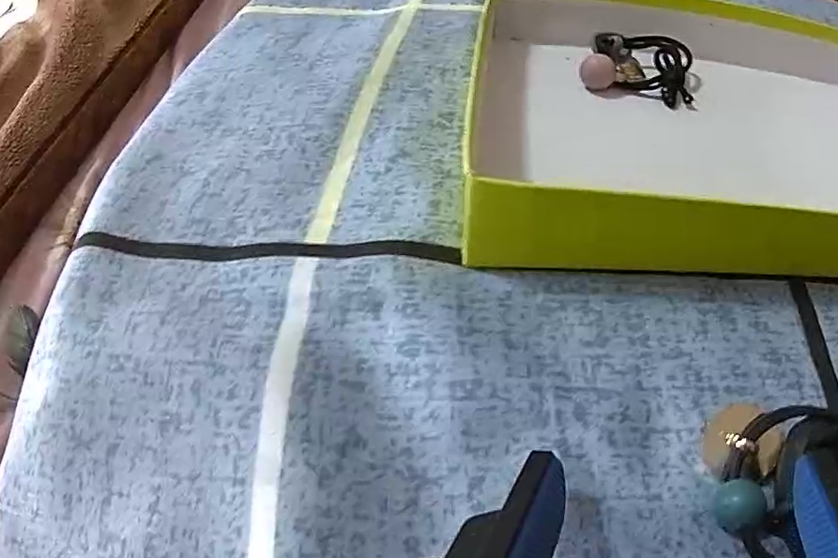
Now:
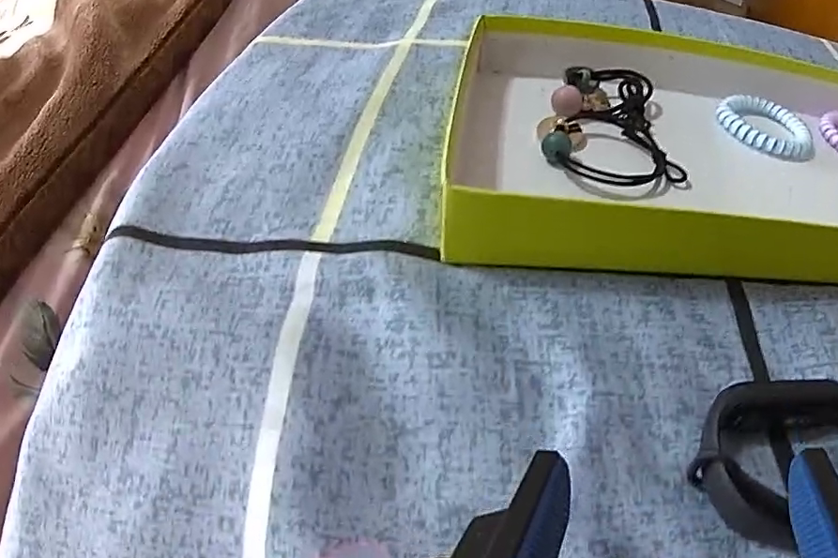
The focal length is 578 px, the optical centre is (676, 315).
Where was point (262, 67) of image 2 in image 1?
[249, 39]
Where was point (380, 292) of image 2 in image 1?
[389, 306]
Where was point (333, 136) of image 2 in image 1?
[329, 115]
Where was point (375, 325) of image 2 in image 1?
[384, 348]
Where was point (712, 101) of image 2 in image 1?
[754, 73]
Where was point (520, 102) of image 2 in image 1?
[545, 74]
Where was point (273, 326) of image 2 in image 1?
[262, 352]
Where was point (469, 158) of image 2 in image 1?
[492, 141]
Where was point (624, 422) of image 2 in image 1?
[686, 462]
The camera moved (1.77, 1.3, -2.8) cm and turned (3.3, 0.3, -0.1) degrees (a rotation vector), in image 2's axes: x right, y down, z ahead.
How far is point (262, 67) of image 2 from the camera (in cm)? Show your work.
Same point in image 1: (249, 39)
Lens distortion: too large to triangulate
Estimated depth: about 23.0 cm
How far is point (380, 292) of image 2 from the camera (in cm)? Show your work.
Same point in image 1: (389, 306)
Lens distortion: too large to triangulate
Estimated depth: about 17.1 cm
